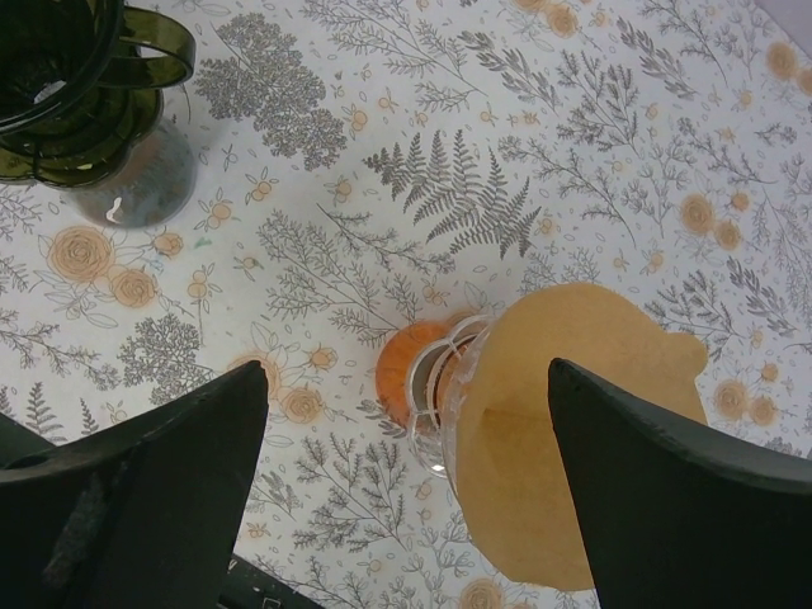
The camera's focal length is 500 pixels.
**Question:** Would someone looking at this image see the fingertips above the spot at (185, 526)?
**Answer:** yes

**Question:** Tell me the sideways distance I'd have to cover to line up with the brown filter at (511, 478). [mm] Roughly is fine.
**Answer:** right: 38 millimetres

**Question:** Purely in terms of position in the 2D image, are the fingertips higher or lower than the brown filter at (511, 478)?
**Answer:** higher

